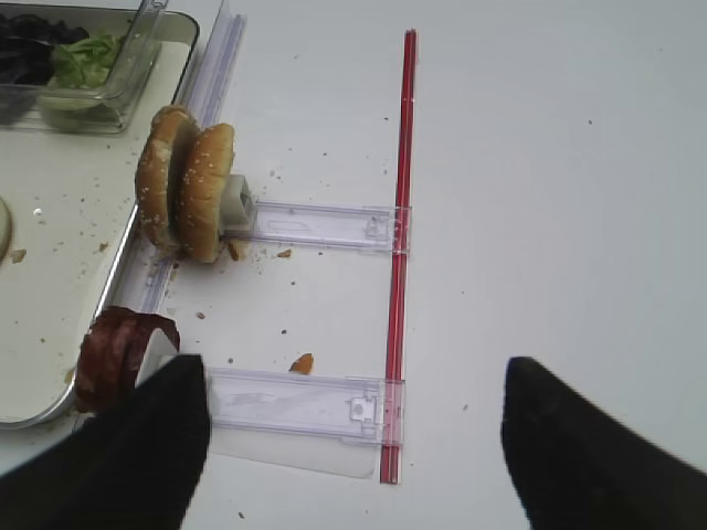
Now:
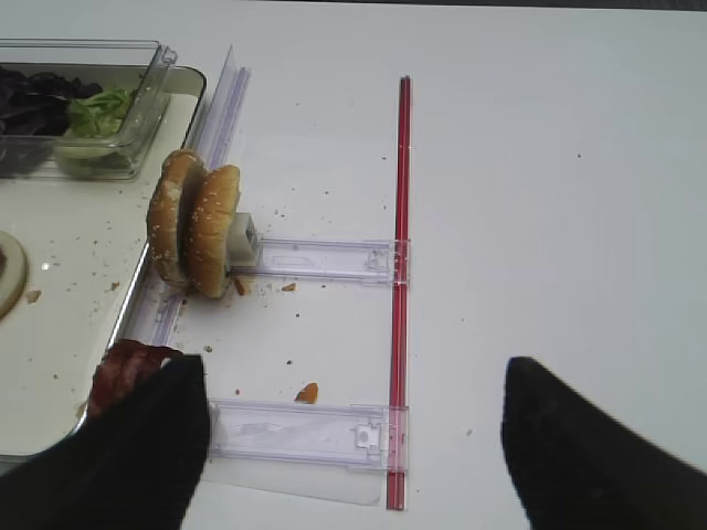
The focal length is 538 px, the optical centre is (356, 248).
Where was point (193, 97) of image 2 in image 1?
[186, 46]
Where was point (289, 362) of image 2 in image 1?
[284, 331]
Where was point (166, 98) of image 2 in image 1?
[156, 46]
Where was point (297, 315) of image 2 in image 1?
[293, 283]
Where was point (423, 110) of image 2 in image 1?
[429, 68]
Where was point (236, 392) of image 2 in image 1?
[230, 361]
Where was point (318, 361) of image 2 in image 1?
[314, 331]
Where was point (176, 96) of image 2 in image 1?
[167, 44]
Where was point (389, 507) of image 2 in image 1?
[382, 480]
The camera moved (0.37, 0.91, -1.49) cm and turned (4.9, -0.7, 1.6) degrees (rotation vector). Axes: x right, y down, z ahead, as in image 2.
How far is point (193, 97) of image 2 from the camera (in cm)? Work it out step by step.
In image 1: (186, 46)
Lens distortion: small
Corrected for the turn = (186, 46) rotated by (-4.9, 0.7, -1.6) degrees = (193, 102)
Parallax in y = 102 − 97 = 5 px, too small to triangulate
Depth ≈ 52.3 cm
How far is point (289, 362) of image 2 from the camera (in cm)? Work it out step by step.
In image 1: (284, 331)
Lens distortion: small
Corrected for the turn = (284, 331) rotated by (-4.9, 0.7, -1.6) degrees = (293, 381)
Parallax in y = 381 − 362 = 19 px
Pixels from centre = 381 − 248 = 133 px
Depth = (focal length × move down − pixels from centre × move ahead) ÷ parallax = (538 × 0.91 − 133 × (-1.49)) ÷ 19 = (489.58 − (-198.17)) ÷ 19 = 687.75 ÷ 19 = 36.2 cm
